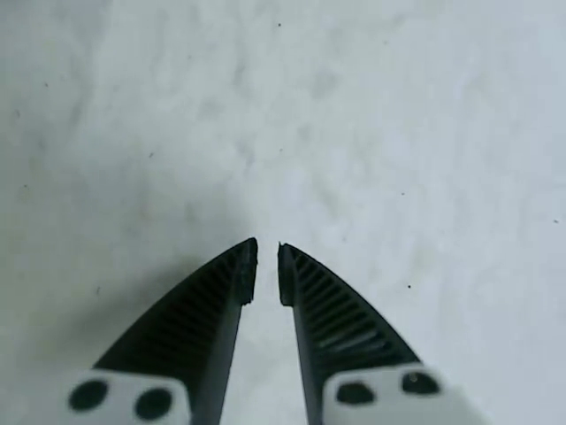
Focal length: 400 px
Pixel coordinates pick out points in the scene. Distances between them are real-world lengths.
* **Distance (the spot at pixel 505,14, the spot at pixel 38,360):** 249 millimeters.
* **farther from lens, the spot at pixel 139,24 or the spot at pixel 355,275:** The spot at pixel 355,275.
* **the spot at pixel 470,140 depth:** 187 millimeters.
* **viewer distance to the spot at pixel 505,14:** 202 millimeters.
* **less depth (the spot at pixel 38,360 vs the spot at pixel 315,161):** The spot at pixel 38,360.
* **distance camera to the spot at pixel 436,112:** 181 millimeters.
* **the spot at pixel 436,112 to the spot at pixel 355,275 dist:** 83 millimeters.
